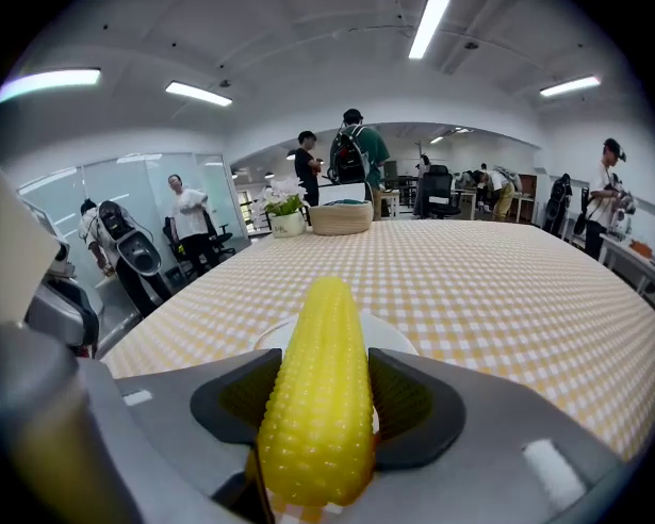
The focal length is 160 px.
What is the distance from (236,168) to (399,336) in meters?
5.37

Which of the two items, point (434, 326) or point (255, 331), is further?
point (255, 331)

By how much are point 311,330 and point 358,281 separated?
150 mm

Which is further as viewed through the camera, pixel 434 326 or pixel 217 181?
pixel 217 181

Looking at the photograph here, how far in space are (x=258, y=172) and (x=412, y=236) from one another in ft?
17.12

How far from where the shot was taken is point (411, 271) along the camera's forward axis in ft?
0.81

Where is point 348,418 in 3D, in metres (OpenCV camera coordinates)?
(0.011, 0.076, 0.059)

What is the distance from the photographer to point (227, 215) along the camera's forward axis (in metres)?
3.50

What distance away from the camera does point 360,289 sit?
0.728ft

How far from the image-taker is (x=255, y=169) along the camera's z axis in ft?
13.87

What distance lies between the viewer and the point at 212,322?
18.6cm

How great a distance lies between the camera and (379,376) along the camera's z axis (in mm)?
80

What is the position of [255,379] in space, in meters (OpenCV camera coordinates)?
(-0.038, 0.062, 0.069)

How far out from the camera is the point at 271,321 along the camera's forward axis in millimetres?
181

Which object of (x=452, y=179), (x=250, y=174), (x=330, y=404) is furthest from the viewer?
(x=250, y=174)

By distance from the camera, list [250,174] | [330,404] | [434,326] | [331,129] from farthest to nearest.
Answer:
[250,174], [331,129], [434,326], [330,404]

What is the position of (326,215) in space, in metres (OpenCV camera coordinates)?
(-0.003, -0.139, 0.473)

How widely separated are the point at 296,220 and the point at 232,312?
1.334 ft

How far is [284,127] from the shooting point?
9.340ft

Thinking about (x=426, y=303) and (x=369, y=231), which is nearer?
(x=426, y=303)

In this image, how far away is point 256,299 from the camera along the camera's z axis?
8.92 inches

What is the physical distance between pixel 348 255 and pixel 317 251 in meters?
0.08

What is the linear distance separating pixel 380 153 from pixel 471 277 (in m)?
1.52
